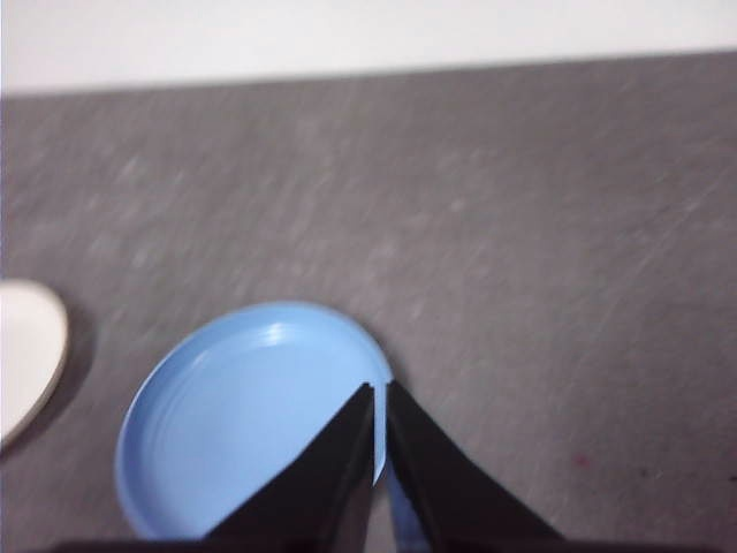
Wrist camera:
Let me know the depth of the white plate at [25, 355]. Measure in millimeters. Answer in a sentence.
The depth of the white plate at [25, 355] is 451 mm.
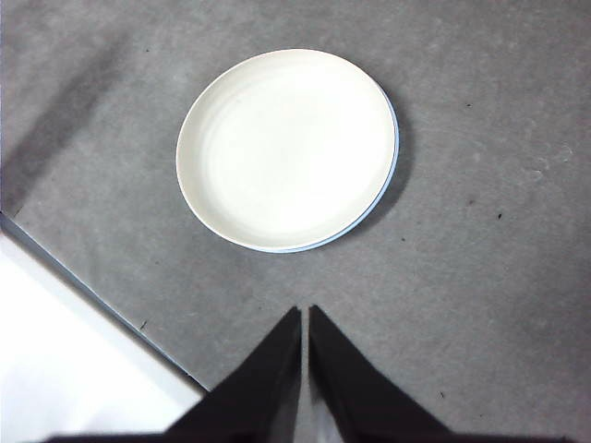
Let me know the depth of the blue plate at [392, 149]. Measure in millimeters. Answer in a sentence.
The depth of the blue plate at [392, 149] is 360 mm.
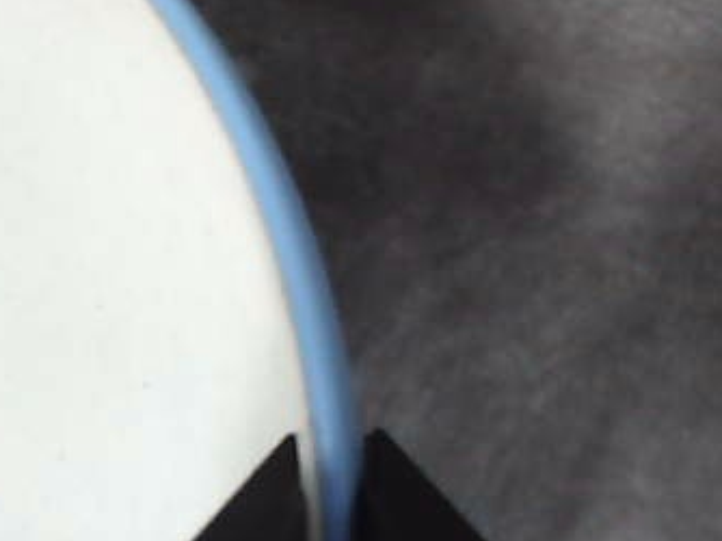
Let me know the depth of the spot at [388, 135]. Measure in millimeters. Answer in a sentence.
The depth of the spot at [388, 135] is 164 mm.
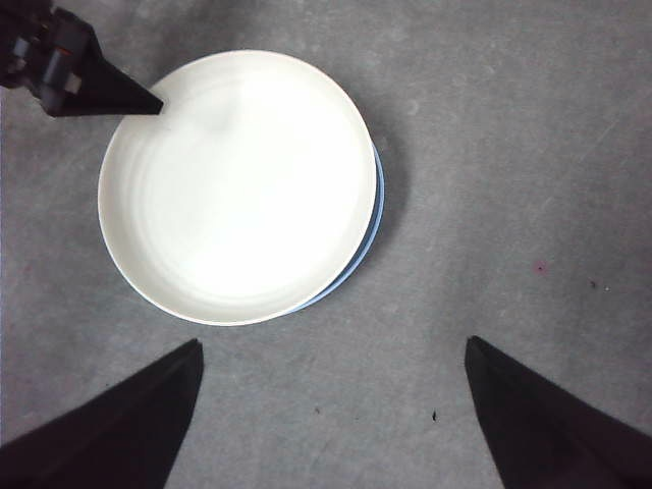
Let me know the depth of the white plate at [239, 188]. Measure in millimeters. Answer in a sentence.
The depth of the white plate at [239, 188] is 370 mm.
